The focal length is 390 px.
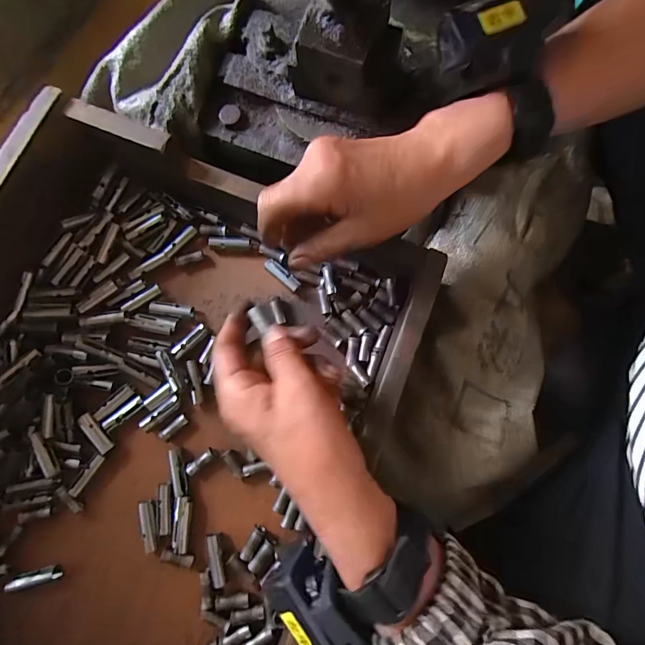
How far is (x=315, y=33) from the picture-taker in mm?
267

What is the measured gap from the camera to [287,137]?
0.341 m

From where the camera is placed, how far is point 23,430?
1.024ft

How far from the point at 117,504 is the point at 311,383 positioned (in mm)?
224

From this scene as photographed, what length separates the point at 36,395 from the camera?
0.300 meters

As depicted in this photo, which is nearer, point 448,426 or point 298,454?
point 298,454

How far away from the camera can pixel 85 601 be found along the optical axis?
0.306 metres

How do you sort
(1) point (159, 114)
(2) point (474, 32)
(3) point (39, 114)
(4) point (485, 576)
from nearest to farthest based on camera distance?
(2) point (474, 32) < (4) point (485, 576) < (3) point (39, 114) < (1) point (159, 114)

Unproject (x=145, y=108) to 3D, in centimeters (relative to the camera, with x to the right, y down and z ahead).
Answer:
(-15.4, -18.5, 33.9)

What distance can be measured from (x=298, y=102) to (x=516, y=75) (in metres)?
0.170

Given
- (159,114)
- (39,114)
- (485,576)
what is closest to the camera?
(485,576)

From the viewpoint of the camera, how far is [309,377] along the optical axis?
22.1cm

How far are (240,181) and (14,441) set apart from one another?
0.274 meters

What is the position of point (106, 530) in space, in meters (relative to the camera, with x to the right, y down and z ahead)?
(-0.176, 0.169, 0.317)

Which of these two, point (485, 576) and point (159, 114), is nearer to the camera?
point (485, 576)

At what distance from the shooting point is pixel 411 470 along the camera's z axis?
1.024ft

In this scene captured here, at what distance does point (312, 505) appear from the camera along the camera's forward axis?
0.205 m

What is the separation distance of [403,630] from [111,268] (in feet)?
1.110

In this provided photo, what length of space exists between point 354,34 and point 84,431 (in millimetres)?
358

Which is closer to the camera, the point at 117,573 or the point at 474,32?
the point at 474,32

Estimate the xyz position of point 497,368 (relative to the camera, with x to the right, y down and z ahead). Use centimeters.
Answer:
(15.0, 3.9, 34.1)

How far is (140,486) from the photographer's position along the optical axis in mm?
322

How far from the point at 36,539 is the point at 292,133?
1.272ft
